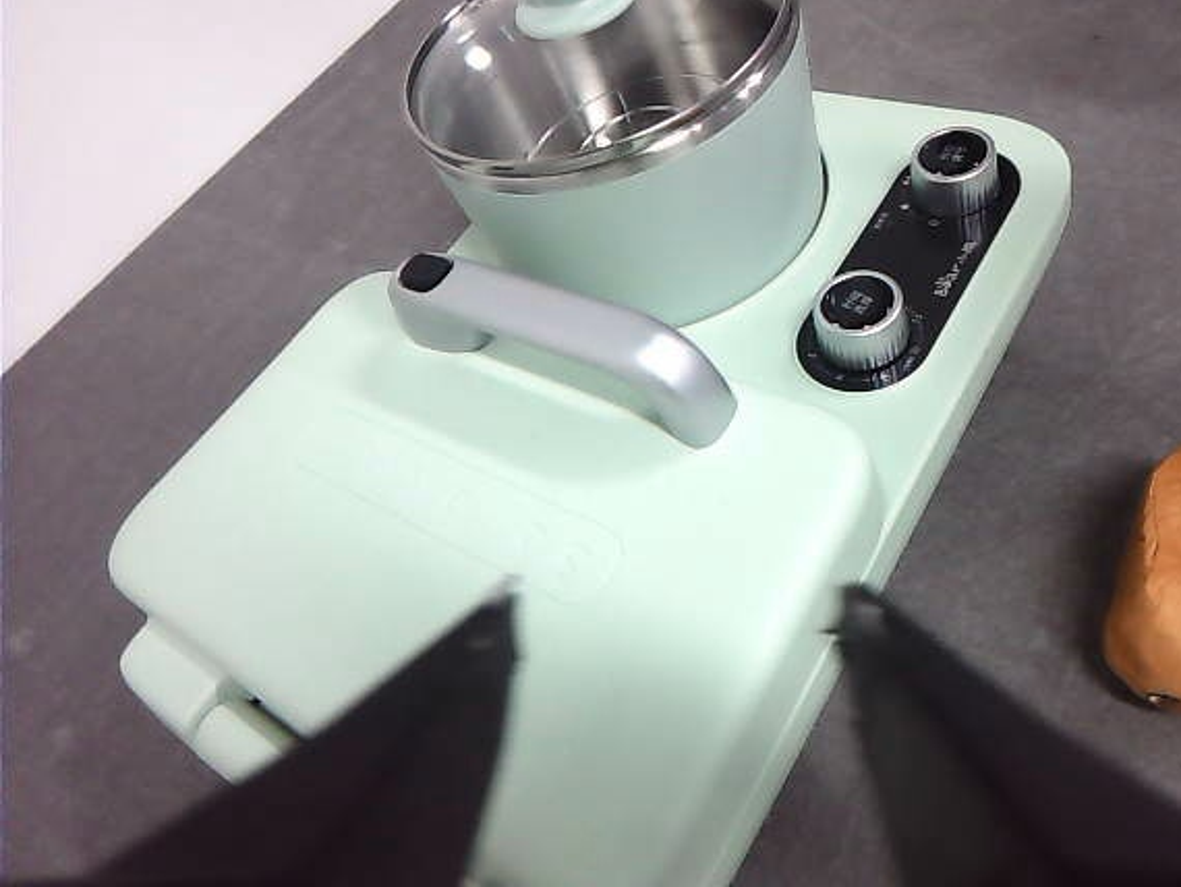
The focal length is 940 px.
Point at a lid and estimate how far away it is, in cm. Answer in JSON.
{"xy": [674, 27], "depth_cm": 41.7}
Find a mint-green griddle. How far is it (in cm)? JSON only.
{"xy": [388, 477], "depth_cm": 33.5}
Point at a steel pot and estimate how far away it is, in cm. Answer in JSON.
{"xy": [591, 48], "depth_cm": 36.5}
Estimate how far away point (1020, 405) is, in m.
0.385
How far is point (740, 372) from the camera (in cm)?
36.2
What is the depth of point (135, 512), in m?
0.361
